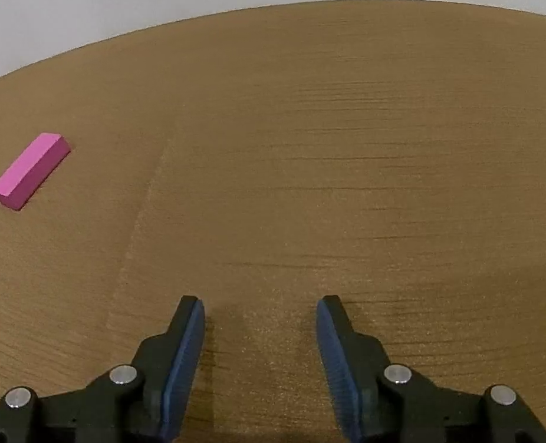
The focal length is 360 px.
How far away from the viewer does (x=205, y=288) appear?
0.149 metres

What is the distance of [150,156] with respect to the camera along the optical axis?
0.689 feet

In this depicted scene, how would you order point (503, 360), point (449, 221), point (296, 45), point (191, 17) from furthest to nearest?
point (191, 17), point (296, 45), point (449, 221), point (503, 360)

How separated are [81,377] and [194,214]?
94mm

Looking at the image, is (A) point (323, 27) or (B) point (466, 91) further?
(A) point (323, 27)

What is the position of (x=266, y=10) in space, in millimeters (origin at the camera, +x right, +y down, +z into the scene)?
(-5, -222, 338)

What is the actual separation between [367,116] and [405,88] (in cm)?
4.2

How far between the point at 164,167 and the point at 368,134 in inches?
4.60

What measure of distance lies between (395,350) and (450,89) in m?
0.175

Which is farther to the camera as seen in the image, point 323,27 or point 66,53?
point 66,53

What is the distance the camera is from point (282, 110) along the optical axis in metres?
0.217

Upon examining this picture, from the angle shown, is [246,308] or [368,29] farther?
[368,29]

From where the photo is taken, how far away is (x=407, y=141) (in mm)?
184

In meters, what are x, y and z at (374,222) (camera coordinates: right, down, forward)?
(0.044, 0.001, 0.156)

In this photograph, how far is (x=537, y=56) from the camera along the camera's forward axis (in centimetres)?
22.7

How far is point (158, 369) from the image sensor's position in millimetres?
82

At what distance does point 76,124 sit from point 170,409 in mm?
258

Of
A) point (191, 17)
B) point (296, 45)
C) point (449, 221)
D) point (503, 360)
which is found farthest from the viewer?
point (191, 17)

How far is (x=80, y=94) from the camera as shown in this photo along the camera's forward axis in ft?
0.960

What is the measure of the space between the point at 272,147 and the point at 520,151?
14.3cm

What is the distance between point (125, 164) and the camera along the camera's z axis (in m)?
0.211

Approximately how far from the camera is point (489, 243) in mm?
139

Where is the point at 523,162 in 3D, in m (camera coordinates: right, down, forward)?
(0.137, -0.031, 0.163)
